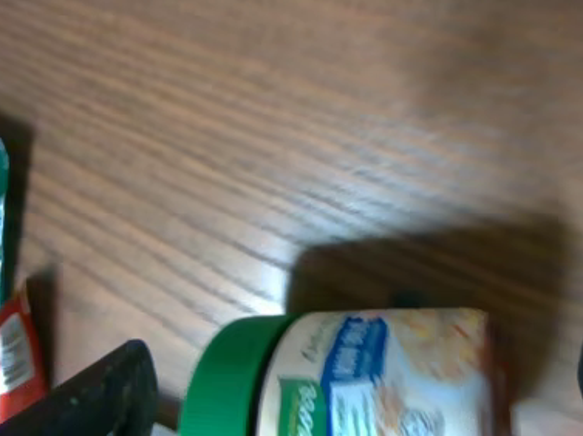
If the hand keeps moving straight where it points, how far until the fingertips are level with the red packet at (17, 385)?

3.6 inches

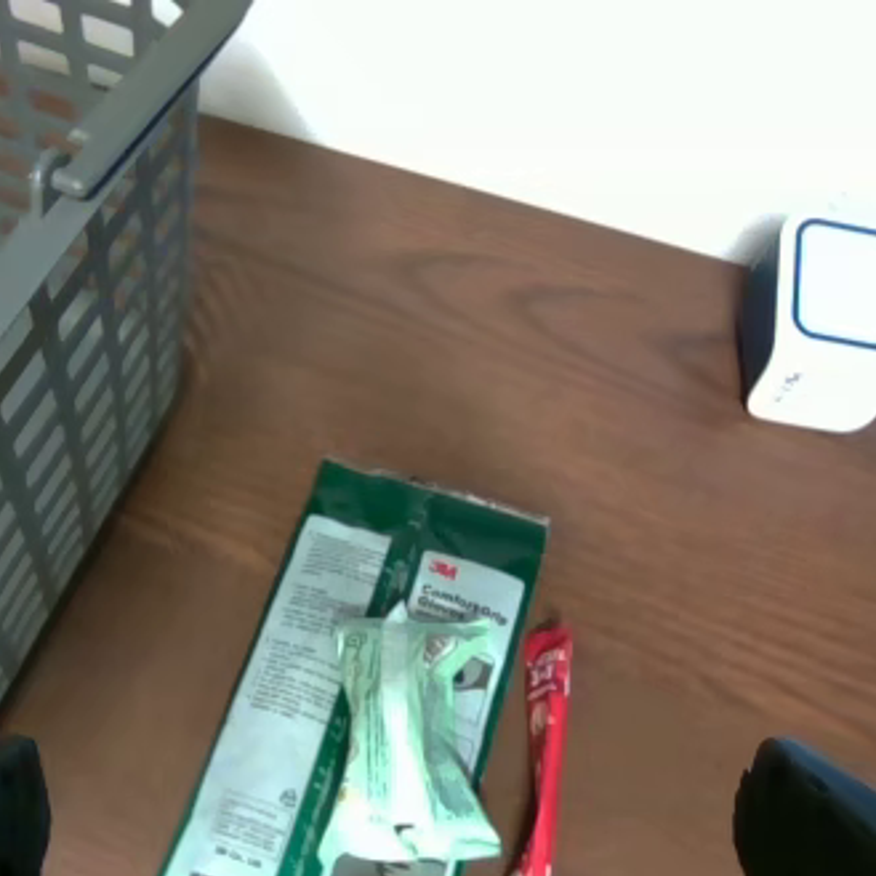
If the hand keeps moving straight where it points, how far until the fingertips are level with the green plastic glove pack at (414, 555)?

13.8 inches

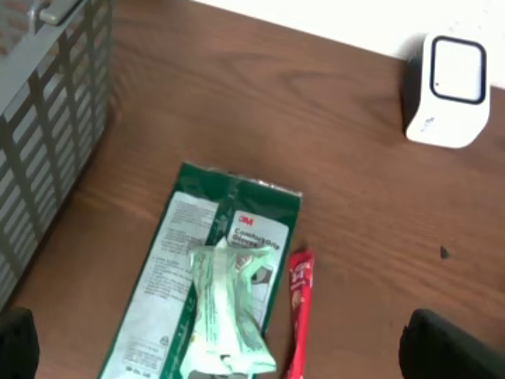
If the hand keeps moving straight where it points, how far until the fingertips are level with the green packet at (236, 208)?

14.1 inches

